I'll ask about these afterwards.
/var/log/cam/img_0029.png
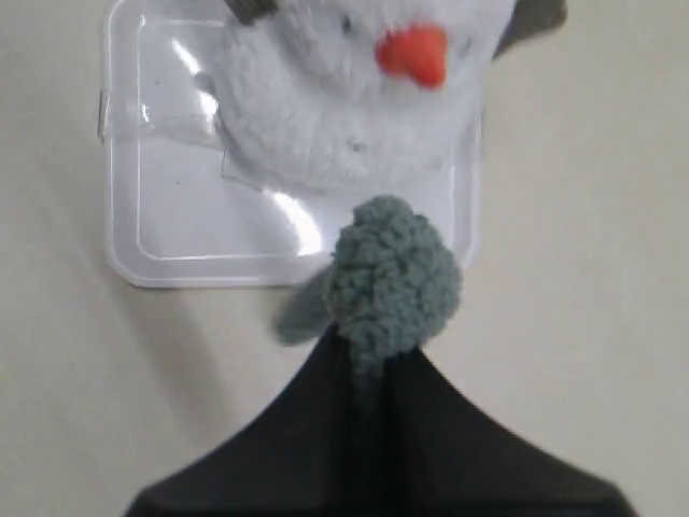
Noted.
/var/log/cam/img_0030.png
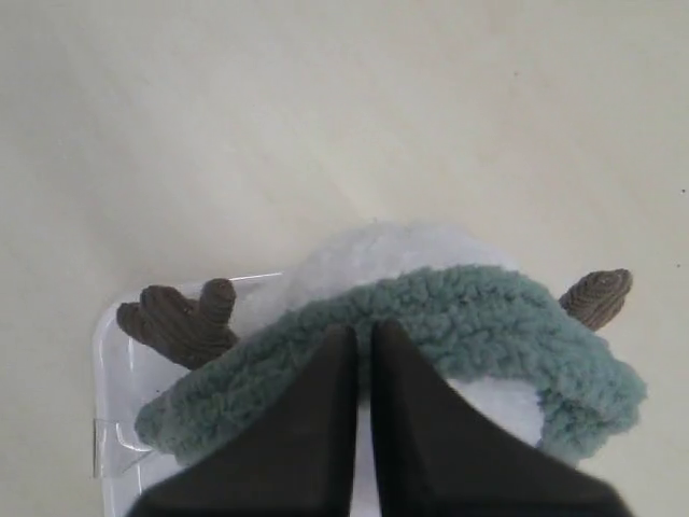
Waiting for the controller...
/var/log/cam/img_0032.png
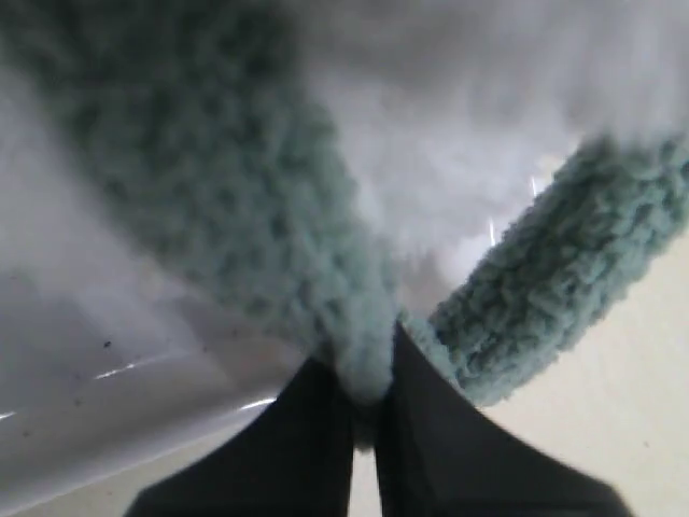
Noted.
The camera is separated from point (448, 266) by 0.183m.
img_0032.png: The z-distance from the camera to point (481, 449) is 0.066m.
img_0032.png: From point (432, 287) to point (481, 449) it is 0.116m.
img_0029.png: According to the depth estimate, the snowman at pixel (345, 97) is 0.297m from the camera.
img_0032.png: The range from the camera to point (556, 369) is 0.223m.
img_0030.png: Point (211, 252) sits 0.333m from the camera.
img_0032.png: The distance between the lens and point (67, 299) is 0.127m.
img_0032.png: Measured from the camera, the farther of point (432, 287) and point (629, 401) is point (629, 401).
